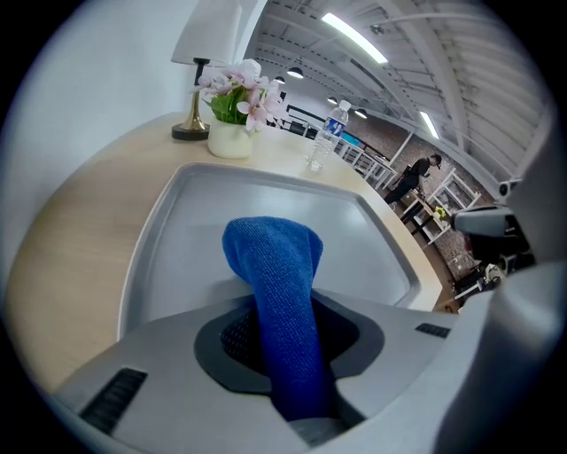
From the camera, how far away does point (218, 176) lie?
19.7 cm

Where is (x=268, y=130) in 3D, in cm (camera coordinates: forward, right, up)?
(60.7, -8.2, 48.6)

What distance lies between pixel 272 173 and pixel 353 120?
7.365 metres

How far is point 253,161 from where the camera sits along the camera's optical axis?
30.5 centimetres

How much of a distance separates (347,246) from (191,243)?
207 mm

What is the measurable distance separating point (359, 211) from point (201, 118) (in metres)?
0.745

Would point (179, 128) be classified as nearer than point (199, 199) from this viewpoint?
No

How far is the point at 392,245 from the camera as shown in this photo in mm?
231

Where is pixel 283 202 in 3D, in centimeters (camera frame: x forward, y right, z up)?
(21.0, -0.1, 3.5)

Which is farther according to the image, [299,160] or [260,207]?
[299,160]

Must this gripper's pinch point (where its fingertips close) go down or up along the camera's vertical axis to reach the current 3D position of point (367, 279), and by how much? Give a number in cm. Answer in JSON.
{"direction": "down", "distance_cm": 2.4}

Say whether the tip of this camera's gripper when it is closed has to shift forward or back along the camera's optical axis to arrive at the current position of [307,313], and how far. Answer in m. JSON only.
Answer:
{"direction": "back", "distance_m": 0.036}

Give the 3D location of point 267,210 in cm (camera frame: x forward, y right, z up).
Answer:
(18.6, -2.5, 2.0)

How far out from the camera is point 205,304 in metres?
0.091

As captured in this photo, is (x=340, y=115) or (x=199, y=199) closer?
(x=199, y=199)

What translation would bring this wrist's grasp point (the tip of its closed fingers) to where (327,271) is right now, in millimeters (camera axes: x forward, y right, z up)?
(43, 44, -4)

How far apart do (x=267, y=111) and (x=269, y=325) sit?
328mm

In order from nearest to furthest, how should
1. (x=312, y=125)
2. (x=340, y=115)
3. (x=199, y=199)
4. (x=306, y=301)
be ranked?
1. (x=306, y=301)
2. (x=199, y=199)
3. (x=340, y=115)
4. (x=312, y=125)

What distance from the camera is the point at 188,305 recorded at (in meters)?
0.084

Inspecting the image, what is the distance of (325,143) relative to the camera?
39.0 centimetres

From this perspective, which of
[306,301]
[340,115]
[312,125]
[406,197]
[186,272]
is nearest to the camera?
[306,301]

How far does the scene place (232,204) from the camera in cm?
17.2

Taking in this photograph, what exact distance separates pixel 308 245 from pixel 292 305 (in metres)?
0.048

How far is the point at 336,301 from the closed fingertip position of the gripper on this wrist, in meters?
0.043

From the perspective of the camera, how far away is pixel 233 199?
0.177 meters

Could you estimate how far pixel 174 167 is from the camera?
200 millimetres

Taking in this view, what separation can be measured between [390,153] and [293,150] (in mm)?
5965
